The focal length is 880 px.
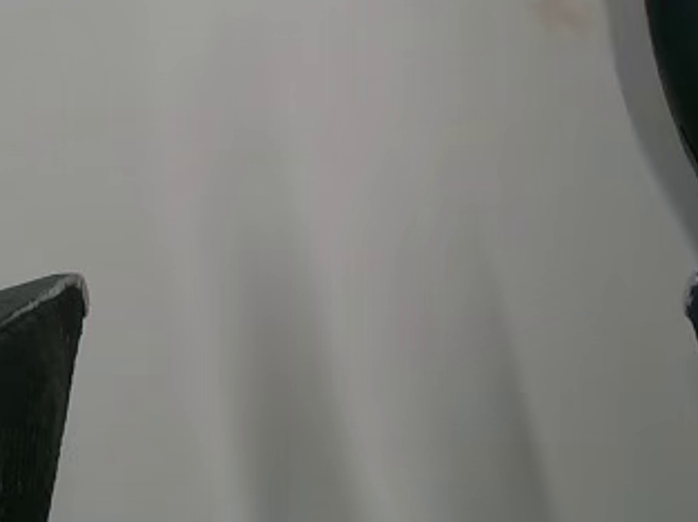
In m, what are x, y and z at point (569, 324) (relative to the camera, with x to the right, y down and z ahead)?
(0.038, 0.011, 0.151)

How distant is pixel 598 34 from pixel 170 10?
0.08m

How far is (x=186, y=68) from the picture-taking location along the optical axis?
16.9 cm

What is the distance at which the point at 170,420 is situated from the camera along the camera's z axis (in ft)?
0.52

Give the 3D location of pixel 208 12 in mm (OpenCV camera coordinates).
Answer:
(-28, -49, 170)

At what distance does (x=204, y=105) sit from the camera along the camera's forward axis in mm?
167

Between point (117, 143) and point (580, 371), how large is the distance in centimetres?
9.5

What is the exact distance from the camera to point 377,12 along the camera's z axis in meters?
0.16

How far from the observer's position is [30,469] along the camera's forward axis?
0.08 meters

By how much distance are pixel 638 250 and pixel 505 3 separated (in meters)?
0.05

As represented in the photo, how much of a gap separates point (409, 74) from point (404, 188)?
22mm

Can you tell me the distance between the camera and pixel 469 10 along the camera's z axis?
16.2 centimetres

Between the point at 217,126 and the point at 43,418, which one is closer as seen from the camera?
the point at 43,418

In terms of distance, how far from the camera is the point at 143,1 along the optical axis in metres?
0.17

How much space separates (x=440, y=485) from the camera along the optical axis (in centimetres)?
15.0

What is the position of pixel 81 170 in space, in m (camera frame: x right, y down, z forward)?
(-0.052, -0.018, 0.169)

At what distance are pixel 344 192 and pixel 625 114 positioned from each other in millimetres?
51

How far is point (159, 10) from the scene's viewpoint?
6.77 inches

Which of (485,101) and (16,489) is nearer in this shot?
(16,489)

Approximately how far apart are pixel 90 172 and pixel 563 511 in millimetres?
106
